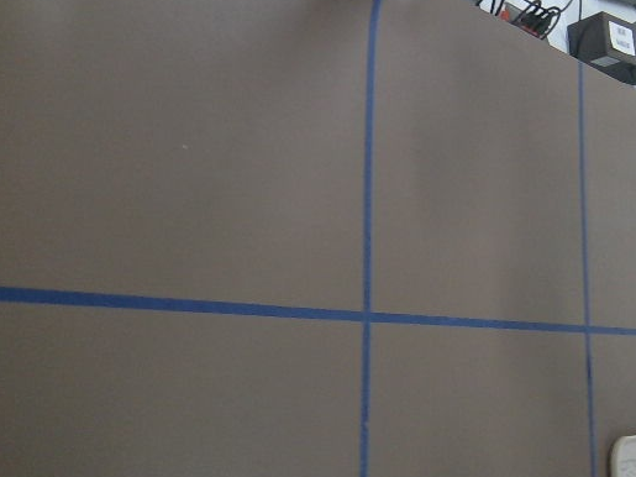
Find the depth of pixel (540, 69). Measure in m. Estimated at 0.791 m.
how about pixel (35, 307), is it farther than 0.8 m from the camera No
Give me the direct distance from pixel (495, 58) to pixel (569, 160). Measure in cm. Around 19.4 cm.
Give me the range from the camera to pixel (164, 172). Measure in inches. Looks like 18.8 in.
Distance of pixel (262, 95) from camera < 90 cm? Yes
